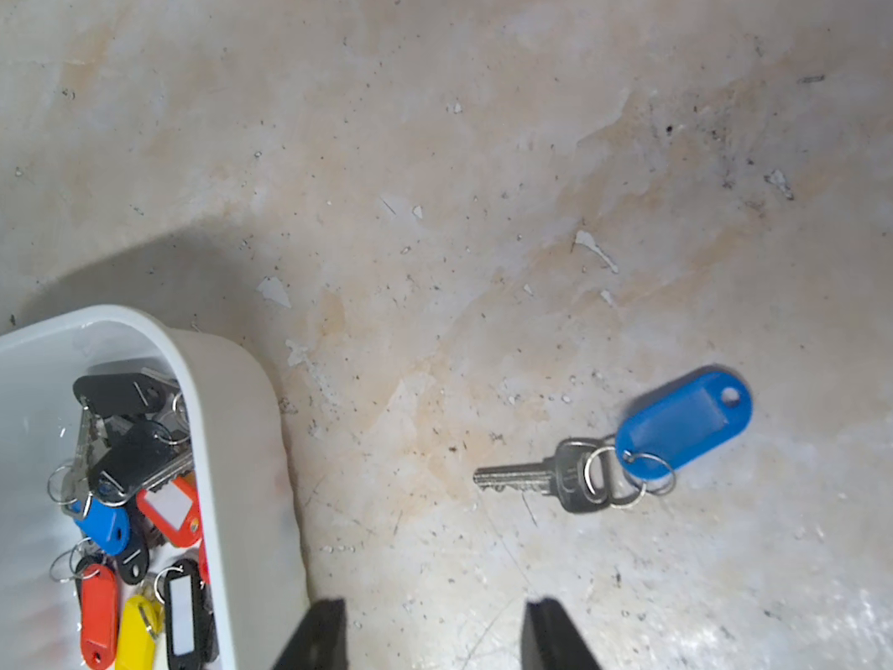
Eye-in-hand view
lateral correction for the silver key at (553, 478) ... Right.
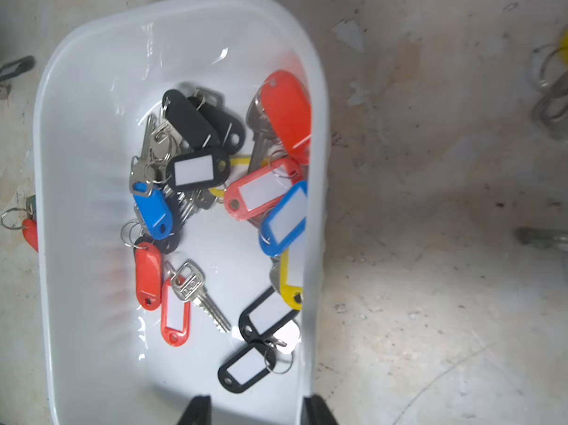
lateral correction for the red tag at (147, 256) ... Left.
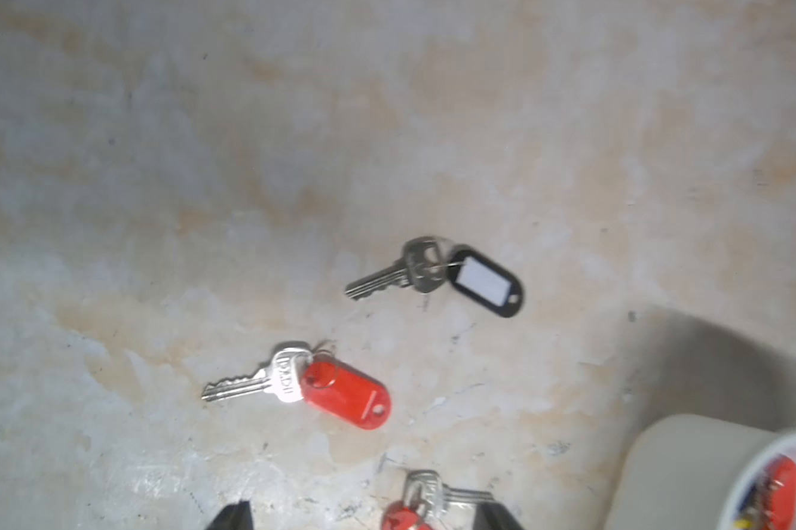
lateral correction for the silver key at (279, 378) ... Left.
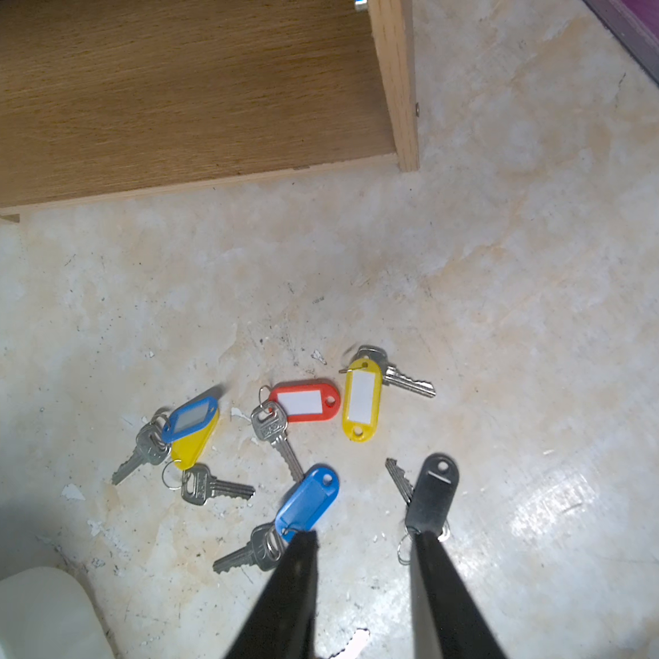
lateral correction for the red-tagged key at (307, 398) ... Left.
